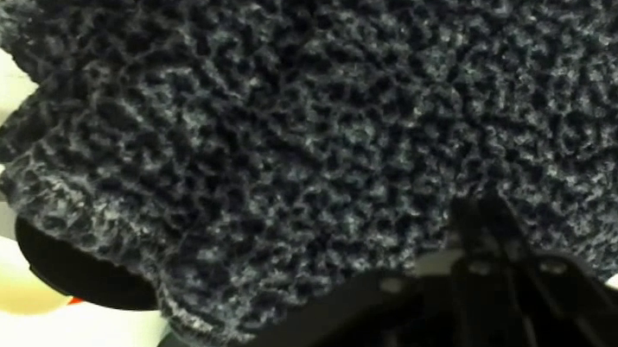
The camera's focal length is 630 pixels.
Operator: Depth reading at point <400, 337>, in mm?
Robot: 121 mm.
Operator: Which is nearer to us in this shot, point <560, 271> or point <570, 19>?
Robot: Point <560, 271>.
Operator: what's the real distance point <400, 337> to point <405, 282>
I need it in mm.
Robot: 11 mm.
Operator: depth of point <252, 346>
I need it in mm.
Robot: 104 mm.
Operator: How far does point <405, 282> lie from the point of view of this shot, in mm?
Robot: 125 mm.
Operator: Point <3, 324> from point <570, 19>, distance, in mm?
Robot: 468 mm.
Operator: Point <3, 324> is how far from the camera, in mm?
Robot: 517 mm.
